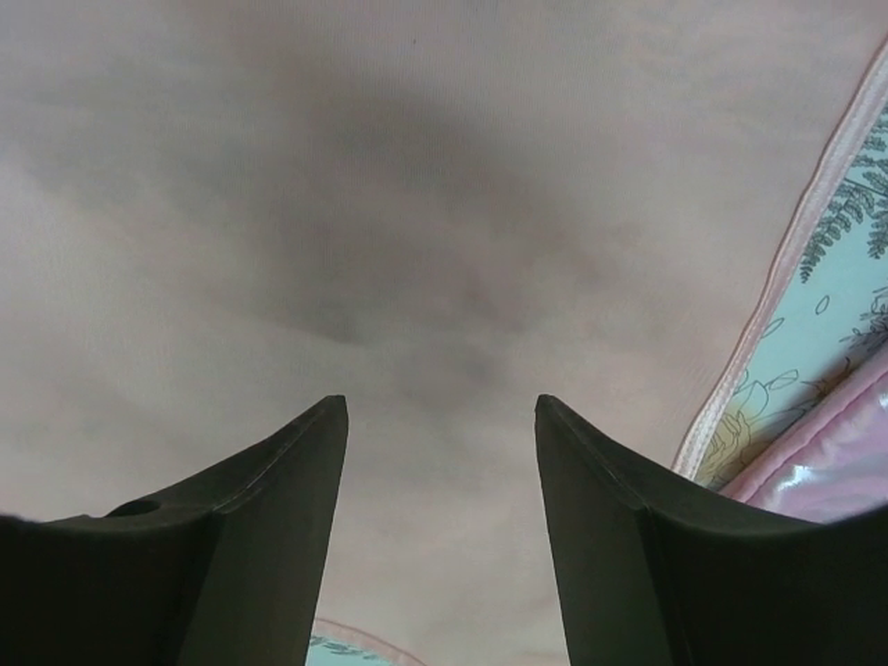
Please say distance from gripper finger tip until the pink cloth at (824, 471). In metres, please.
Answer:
0.137 m
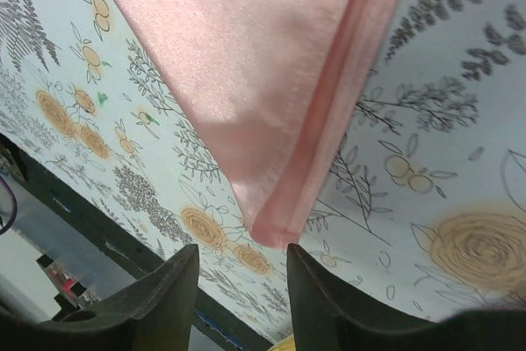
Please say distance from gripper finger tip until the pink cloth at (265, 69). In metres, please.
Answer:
0.073 m
